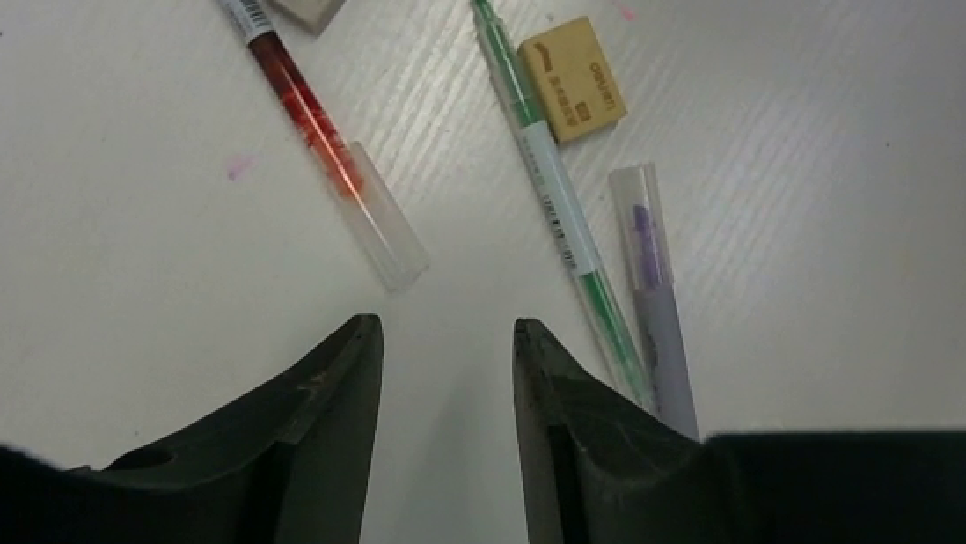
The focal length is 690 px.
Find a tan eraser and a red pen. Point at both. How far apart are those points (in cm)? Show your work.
Tan eraser: at (572, 78), depth ≈ 20.2 cm
Red pen: at (284, 88), depth ≈ 20.0 cm
Offset across the image ≈ 8.4 cm
Depth offset = 20.2 - 20.0 = 0.2 cm
Distance = √(offset across the image² + depth offset²) = √(8.4² + 0.2²) = 8.4 cm
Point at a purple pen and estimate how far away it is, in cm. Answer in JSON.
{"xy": [657, 291], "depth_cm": 21.3}
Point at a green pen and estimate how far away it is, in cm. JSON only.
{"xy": [555, 194], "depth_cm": 20.8}
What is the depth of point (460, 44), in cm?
21.0
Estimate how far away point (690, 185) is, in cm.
21.8
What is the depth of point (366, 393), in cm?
13.6
